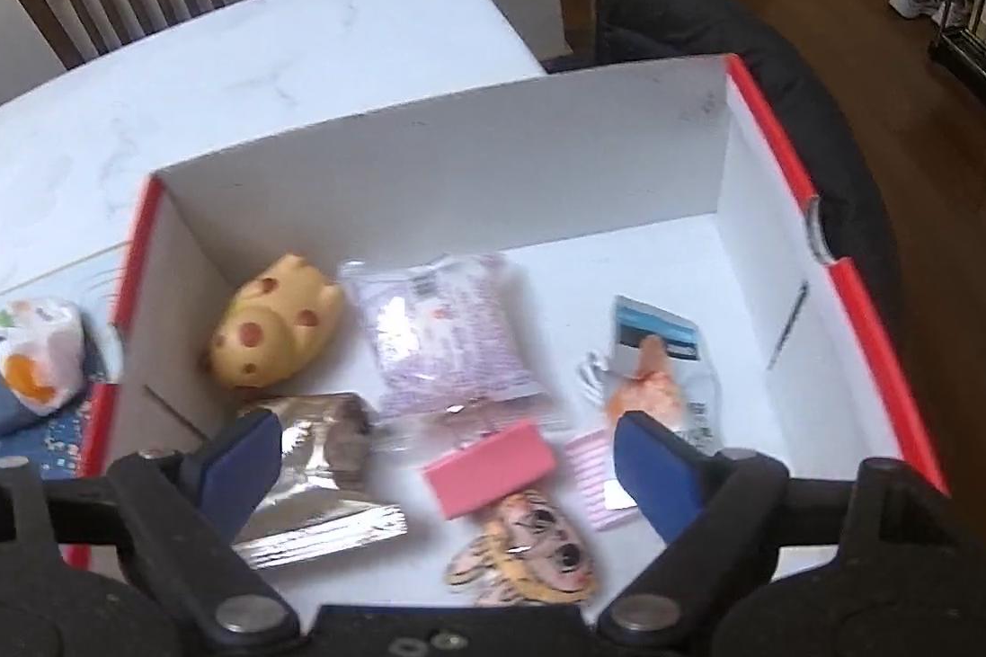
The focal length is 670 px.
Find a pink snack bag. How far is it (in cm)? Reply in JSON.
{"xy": [444, 338], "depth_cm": 28.7}
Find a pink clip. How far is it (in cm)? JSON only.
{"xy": [489, 464], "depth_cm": 26.5}
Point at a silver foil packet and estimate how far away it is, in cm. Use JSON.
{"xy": [314, 486], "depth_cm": 25.8}
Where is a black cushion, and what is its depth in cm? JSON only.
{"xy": [763, 46], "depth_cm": 36.5}
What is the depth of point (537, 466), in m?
0.263
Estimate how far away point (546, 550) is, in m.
0.239
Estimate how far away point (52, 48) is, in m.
1.119
